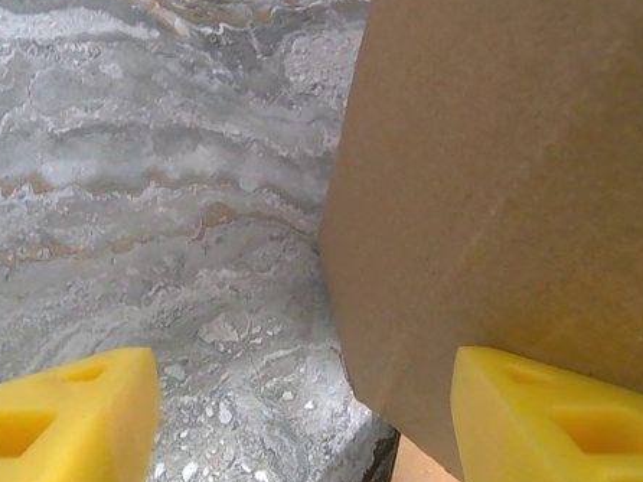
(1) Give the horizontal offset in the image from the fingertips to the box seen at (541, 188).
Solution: Close to 0.030 meters right.
